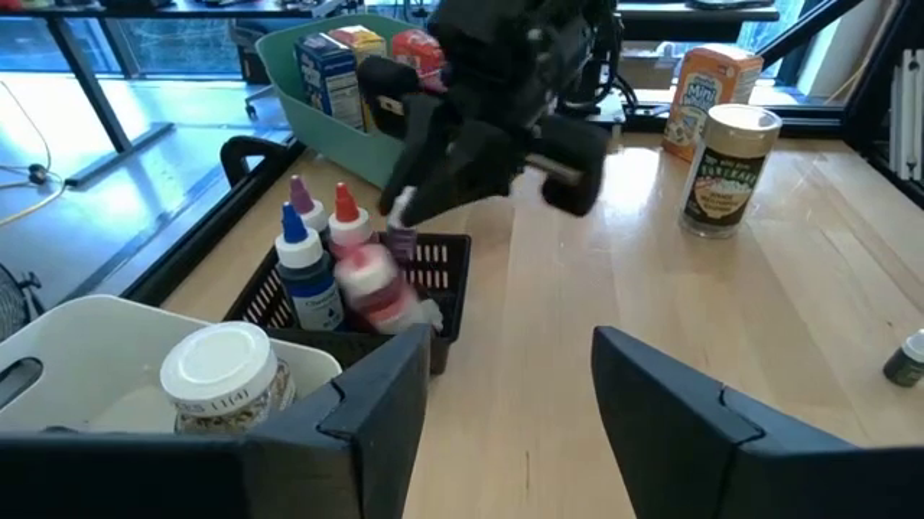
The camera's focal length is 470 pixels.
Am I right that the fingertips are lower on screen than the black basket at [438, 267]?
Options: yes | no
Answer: yes
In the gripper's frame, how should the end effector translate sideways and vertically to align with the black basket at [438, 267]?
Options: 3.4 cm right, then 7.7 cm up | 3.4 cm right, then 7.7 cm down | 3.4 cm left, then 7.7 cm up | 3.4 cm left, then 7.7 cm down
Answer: 3.4 cm left, then 7.7 cm down
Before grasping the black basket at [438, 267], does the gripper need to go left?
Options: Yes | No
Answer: Yes
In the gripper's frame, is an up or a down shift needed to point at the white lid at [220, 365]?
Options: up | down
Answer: down
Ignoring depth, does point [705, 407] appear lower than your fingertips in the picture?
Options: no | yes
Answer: yes
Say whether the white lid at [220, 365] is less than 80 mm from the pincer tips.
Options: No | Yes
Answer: No
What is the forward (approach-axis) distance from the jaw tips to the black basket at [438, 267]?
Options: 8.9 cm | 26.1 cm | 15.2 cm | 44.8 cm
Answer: 26.1 cm
